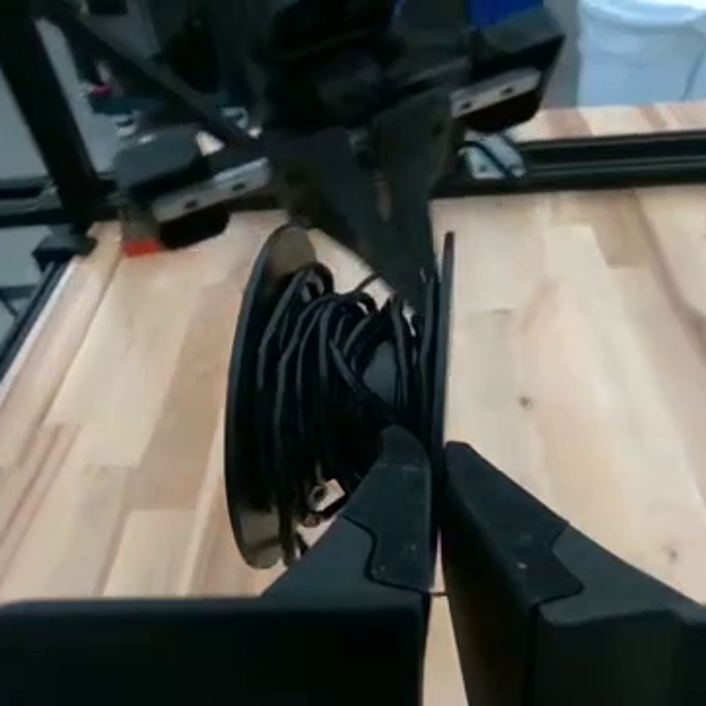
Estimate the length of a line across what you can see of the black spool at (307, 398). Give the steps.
True size: about 4.1 cm
Endpoints: (229, 394), (444, 405)
Apparent size = sqrt((444 - 229)^2 + (405 - 394)^2) = 215 px
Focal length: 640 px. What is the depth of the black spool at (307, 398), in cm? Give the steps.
Depth = focal length * true size / apparent size = 640 * 4.1 / 215 = 12.2 cm
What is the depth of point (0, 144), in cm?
251.0
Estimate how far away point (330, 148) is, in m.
0.23
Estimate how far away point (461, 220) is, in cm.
60.1
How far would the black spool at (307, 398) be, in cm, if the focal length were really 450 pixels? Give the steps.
Depth = focal length * true size / apparent size = 450 * 4.1 / 215 = 8.6 cm
